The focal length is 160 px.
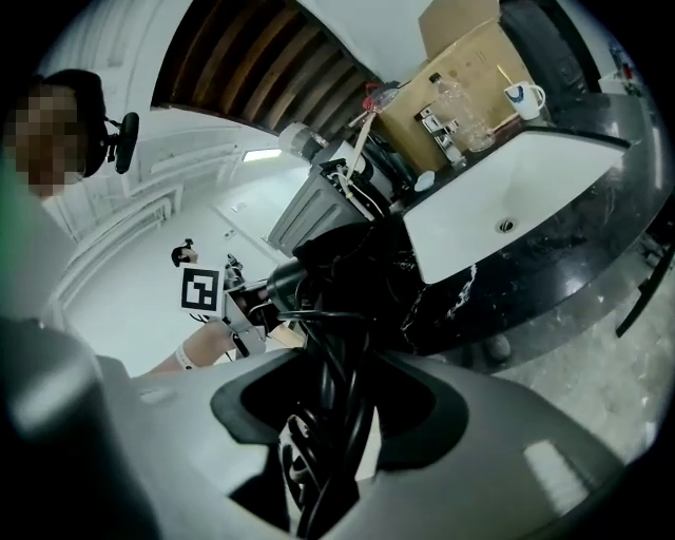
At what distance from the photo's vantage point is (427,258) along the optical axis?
0.24 metres

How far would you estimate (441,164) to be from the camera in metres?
0.39

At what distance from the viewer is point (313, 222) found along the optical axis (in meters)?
0.76

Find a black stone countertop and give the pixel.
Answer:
(548, 254)

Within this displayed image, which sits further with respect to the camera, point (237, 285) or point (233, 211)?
point (233, 211)

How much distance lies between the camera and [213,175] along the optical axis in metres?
2.00

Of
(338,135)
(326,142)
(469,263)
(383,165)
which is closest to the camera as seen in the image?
(469,263)

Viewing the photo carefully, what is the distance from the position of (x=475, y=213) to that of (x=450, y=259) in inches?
4.26

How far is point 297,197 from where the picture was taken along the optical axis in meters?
0.70

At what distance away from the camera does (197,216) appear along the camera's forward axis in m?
1.80

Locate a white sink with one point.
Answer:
[506, 201]

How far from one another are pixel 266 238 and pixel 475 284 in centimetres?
268.5

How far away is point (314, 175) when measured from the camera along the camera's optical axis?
0.62 meters

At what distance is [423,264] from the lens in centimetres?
23.7

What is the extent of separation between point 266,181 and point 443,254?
375.8 cm

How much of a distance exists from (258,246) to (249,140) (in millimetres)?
1874

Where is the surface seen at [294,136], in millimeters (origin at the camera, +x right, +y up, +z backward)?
(-425, 1340, -1316)

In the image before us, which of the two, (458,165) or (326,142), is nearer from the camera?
(458,165)

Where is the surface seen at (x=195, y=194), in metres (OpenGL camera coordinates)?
(-2.211, 1.162, -1.876)
